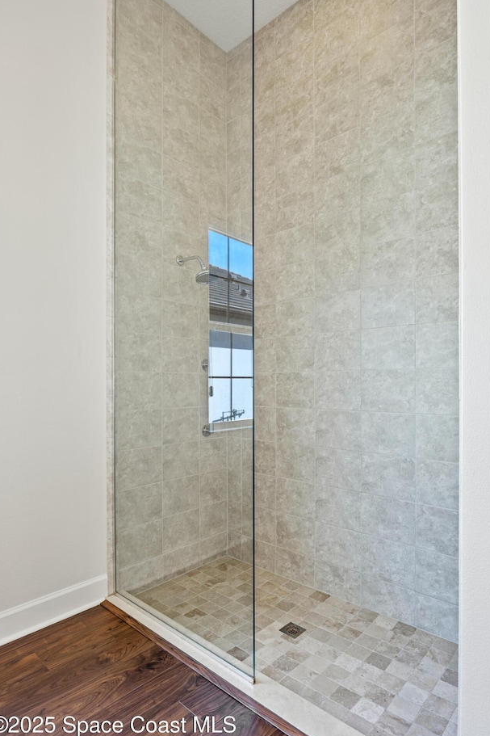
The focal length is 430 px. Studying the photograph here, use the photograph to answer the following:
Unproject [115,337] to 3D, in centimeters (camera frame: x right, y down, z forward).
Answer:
(-67, -16, 222)

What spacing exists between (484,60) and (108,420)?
1.99 meters

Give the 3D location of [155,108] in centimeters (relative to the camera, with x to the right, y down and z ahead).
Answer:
(-42, -123, 205)

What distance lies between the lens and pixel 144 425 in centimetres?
206

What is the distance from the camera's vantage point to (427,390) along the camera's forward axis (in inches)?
75.8

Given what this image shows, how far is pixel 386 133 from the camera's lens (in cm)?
206

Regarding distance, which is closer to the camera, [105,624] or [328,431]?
[105,624]

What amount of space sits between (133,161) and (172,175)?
12.1 inches

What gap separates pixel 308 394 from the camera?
2.36 meters

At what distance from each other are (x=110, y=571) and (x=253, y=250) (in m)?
1.72

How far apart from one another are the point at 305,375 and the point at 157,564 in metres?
1.21

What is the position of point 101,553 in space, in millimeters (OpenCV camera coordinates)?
(-718, 925, 2148)

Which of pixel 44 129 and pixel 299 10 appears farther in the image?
pixel 299 10

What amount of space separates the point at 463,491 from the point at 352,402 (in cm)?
120

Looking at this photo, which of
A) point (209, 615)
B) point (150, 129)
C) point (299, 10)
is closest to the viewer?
point (209, 615)

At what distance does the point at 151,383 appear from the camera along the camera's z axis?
204cm

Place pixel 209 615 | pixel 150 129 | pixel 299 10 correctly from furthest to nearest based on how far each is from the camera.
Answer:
pixel 299 10, pixel 150 129, pixel 209 615

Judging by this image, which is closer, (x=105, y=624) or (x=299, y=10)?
(x=105, y=624)

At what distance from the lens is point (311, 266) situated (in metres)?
2.36

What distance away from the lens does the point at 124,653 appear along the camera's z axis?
1708 mm

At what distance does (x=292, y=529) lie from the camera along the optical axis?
2428 millimetres

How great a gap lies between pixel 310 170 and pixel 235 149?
876 mm

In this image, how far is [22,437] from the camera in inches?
73.6
